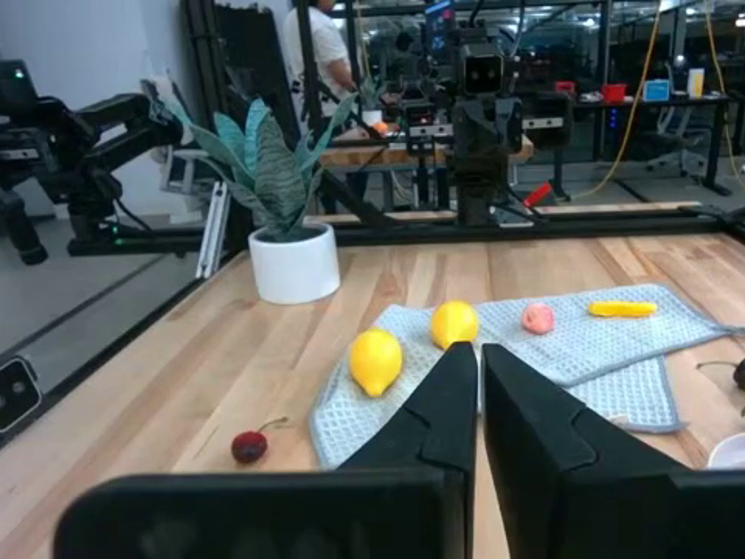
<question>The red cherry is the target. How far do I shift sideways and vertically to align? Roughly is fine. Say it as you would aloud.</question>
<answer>one hundred forty-three millimetres left, then one hundred seventy-four millimetres down</answer>
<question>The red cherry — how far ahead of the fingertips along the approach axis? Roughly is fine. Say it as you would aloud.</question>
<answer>one hundred eighty-nine millimetres</answer>
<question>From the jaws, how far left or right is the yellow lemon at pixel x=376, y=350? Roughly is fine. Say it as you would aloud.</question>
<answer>sixty-three millimetres left</answer>
